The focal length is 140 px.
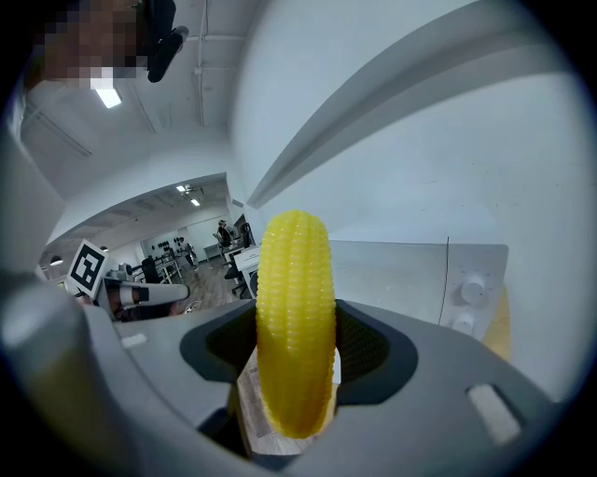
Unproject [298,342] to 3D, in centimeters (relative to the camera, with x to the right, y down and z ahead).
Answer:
(0.1, 6.0, 6.6)

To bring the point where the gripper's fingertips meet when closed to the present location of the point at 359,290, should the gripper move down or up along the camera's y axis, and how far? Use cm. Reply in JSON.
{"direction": "down", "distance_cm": 10.5}

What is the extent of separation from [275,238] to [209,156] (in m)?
2.792

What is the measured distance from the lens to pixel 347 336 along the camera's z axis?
67mm

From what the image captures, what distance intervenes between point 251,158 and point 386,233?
149.9 cm

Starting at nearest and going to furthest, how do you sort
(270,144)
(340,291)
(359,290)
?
(359,290) < (340,291) < (270,144)

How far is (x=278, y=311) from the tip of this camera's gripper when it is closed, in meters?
0.035

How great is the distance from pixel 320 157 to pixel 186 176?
230.8 centimetres

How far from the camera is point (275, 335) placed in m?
0.069

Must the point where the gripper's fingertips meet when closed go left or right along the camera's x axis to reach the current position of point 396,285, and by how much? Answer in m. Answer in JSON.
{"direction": "right", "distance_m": 0.217}

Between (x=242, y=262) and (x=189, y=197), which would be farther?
(x=189, y=197)

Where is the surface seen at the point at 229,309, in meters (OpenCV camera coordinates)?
(-0.038, 0.043, 0.069)

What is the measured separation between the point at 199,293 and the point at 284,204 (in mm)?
2981

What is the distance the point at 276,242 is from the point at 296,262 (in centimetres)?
1.8

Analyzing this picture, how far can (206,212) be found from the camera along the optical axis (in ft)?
15.444

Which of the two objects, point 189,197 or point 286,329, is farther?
point 189,197

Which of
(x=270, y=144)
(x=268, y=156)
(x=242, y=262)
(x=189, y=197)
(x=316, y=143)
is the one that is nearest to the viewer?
(x=316, y=143)

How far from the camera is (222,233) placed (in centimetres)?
449.8

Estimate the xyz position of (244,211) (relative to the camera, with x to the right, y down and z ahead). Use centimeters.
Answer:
(-94.8, -38.8, 242.0)

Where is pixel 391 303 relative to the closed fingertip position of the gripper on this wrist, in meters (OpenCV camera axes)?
(0.225, 0.110, 0.166)

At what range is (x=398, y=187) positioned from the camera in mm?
455

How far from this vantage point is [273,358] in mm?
65

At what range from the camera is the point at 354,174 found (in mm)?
611

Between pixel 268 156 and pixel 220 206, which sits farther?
pixel 220 206

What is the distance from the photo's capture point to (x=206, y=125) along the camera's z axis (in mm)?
1924

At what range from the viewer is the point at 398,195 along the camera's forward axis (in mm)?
464

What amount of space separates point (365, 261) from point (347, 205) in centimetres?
46.2
